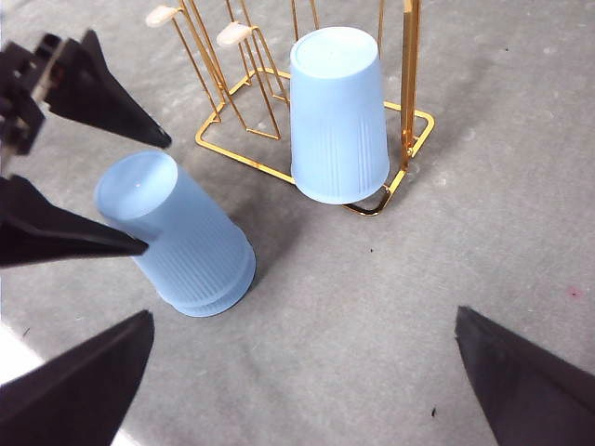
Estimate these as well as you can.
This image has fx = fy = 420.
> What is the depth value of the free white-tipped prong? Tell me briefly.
Roughly 303 mm from the viewpoint.
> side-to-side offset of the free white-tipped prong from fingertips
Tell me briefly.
Should be 53 mm left.
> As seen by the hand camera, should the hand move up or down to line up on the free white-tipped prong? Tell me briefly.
The gripper should go up.
